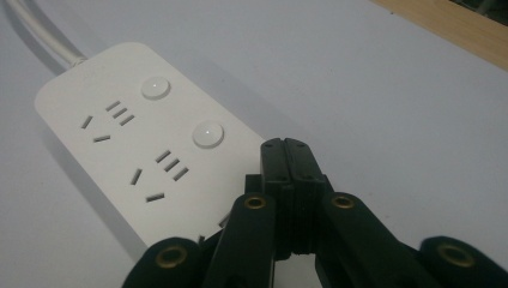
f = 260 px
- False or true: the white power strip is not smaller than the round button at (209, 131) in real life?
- true
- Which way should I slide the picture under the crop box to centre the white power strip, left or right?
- right
